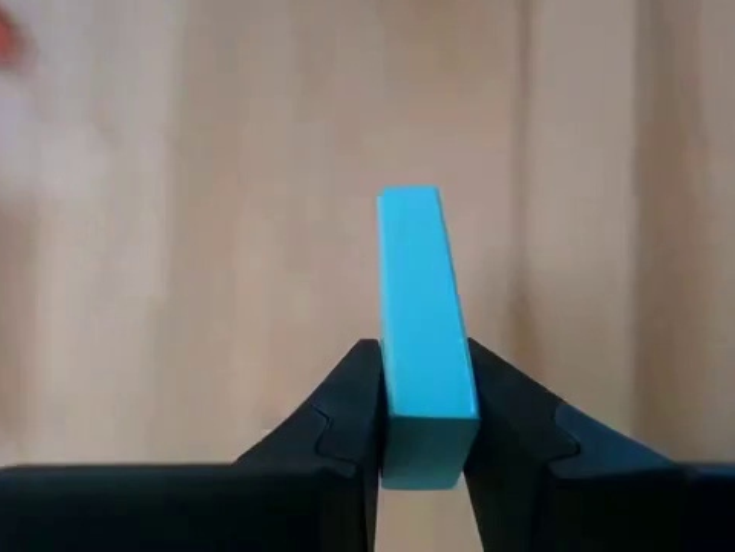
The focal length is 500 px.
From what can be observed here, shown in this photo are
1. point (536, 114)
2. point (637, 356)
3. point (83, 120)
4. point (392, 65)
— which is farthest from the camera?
point (83, 120)

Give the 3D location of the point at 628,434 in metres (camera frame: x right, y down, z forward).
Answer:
(0.107, 0.065, 0.202)

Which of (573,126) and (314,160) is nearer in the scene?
(573,126)

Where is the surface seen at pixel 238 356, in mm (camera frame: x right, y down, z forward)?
(-69, 43, 262)

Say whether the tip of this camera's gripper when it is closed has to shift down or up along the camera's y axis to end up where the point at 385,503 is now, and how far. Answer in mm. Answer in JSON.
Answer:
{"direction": "down", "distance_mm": 86}

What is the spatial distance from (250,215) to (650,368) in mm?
202

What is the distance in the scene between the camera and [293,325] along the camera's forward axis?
0.830 feet

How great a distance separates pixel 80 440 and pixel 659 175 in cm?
33.4

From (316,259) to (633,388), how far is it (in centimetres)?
15.3

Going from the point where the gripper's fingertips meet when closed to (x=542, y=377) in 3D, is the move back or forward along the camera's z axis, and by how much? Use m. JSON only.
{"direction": "forward", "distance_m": 0.104}

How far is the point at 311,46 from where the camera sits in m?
0.262

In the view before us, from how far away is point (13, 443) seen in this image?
0.307m

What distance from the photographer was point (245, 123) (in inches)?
10.68

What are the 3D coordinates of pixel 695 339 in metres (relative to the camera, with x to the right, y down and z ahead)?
(0.131, 0.025, 0.197)

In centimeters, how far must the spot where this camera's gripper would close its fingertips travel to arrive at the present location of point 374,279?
13.3

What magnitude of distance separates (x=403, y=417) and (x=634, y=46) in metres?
0.211

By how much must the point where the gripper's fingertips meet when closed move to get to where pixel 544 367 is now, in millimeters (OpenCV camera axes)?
(67, 19, 105)

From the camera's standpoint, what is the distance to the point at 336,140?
253 millimetres

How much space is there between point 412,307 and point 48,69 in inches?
13.61

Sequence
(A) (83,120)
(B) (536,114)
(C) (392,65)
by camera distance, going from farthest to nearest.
(A) (83,120), (C) (392,65), (B) (536,114)

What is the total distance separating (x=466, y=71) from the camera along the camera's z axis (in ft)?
0.771

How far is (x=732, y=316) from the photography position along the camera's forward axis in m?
0.194

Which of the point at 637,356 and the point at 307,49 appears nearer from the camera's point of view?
the point at 637,356

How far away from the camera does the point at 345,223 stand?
24.8cm

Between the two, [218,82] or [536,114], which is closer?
[536,114]

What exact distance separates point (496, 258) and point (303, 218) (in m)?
0.099

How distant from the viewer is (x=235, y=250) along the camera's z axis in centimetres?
26.7
